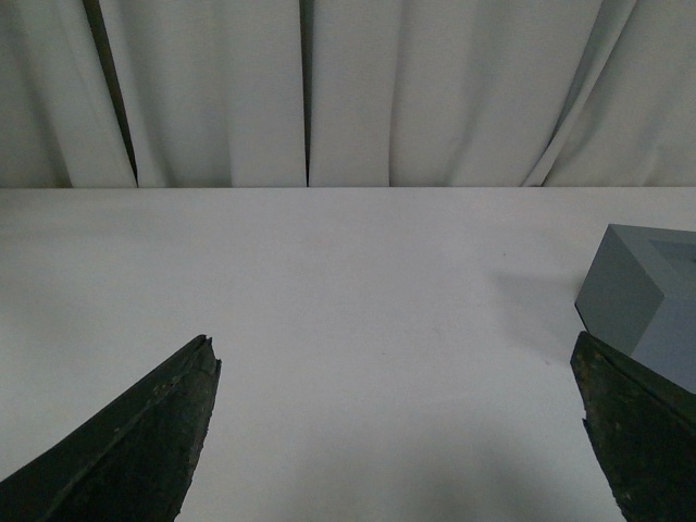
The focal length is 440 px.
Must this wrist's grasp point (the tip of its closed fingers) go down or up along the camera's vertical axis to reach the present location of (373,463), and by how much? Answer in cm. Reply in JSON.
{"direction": "down", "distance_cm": 10.3}

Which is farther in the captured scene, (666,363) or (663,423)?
(666,363)

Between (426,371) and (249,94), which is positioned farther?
(249,94)

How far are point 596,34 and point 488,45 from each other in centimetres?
11.7

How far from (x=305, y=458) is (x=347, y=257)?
0.758 feet

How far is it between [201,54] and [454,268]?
363mm

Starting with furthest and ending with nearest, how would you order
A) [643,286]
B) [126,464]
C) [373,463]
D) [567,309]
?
[567,309]
[643,286]
[373,463]
[126,464]

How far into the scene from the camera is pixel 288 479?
0.258 meters

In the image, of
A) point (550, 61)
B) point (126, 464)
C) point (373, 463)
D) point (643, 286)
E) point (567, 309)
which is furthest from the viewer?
point (550, 61)

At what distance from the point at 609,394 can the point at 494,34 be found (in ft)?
1.620

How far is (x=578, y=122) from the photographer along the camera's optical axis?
0.550 meters

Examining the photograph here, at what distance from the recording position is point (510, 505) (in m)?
0.248

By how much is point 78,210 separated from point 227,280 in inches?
9.98

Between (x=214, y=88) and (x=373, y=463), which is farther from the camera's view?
(x=214, y=88)

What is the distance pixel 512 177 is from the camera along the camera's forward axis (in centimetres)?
59.4

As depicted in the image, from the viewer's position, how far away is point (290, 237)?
489 millimetres

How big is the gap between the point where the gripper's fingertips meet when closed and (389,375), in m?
0.233

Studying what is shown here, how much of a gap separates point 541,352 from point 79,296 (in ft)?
1.330

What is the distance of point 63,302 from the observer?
0.385 meters

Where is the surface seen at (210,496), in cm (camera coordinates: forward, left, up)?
(24.6, 7.8, -13.1)

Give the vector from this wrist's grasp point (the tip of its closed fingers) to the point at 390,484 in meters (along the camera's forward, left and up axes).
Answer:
(0.154, -0.015, -0.110)

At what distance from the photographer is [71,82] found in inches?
19.04

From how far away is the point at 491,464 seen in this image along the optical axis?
268mm

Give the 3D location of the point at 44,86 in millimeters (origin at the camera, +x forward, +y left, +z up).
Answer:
(490, 346, 206)

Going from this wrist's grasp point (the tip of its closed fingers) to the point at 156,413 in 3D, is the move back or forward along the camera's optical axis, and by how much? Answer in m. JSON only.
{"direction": "back", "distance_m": 0.027}

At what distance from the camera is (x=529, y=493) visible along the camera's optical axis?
10.00 inches

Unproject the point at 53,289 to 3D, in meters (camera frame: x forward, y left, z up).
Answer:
(0.398, 0.272, -0.021)
